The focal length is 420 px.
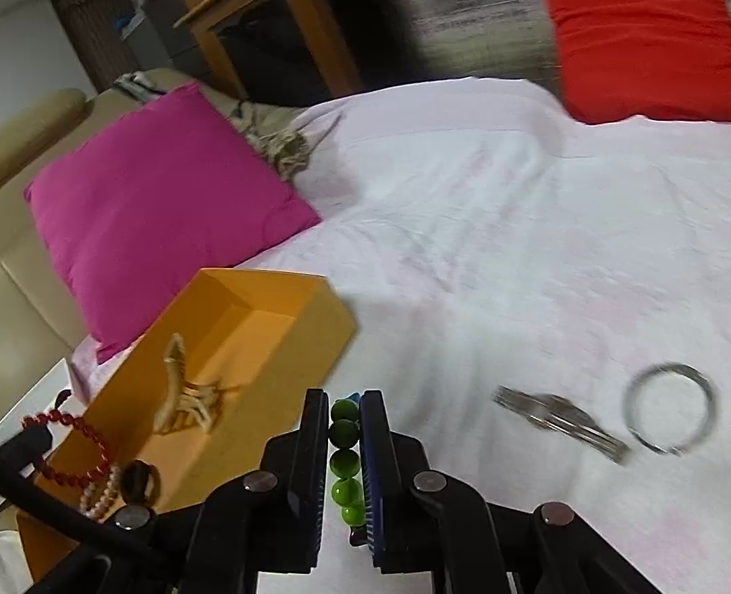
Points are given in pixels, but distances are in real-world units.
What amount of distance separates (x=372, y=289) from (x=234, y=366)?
0.153m

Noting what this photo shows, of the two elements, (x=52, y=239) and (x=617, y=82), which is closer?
(x=52, y=239)

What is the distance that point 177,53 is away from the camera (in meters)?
3.360

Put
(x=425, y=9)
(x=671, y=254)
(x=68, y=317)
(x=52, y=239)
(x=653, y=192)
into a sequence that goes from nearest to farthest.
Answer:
(x=671, y=254)
(x=653, y=192)
(x=52, y=239)
(x=68, y=317)
(x=425, y=9)

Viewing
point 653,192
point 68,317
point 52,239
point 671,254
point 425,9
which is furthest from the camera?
point 425,9

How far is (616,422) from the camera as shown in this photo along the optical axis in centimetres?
21.2

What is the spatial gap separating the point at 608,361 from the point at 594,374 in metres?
0.014

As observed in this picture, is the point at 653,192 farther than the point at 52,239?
No

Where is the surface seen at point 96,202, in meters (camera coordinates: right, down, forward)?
(-0.383, -0.135, 0.492)

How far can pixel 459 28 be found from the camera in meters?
0.831

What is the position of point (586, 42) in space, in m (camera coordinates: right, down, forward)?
(0.415, -0.460, 0.573)

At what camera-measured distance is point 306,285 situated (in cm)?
34.2

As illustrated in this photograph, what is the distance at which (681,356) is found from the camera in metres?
0.216

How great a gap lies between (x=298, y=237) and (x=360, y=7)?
2.265 ft

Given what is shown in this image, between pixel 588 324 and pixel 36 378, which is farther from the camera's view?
pixel 36 378

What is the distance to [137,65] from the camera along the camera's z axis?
3.549 metres

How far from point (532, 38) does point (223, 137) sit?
720 millimetres

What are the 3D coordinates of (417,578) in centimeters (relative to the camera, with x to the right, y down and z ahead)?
(3.2, 15.7, 19.2)

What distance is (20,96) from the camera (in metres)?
2.602

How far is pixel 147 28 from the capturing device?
3112mm

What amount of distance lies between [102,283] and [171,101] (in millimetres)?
339

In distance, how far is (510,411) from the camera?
0.254 metres

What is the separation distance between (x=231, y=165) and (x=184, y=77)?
1.992ft
